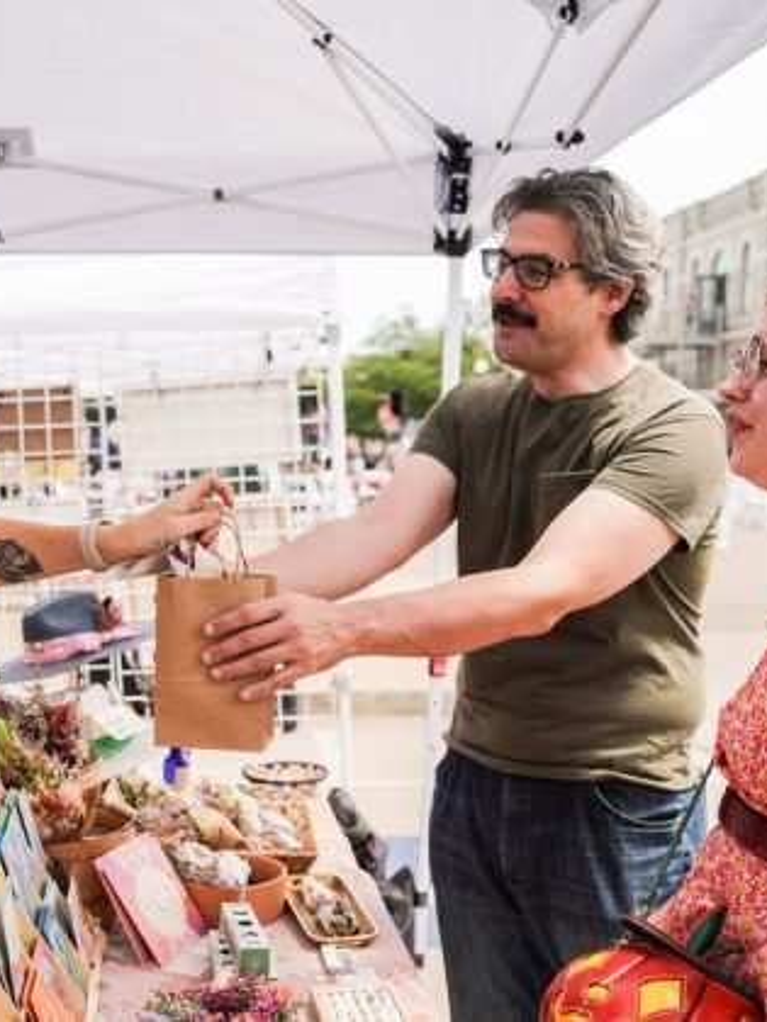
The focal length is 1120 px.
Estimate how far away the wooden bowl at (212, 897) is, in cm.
244.5
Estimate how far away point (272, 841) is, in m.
2.863
